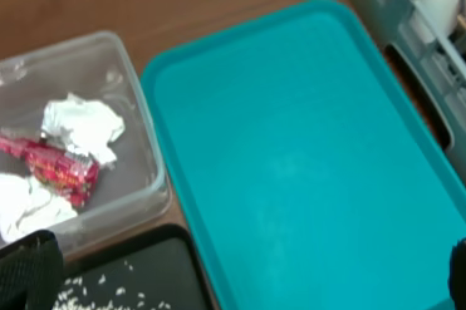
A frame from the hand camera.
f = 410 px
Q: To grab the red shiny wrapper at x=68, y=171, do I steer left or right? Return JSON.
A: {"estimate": "left"}
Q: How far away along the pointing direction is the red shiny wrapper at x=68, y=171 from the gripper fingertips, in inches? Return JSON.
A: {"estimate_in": 11.3}
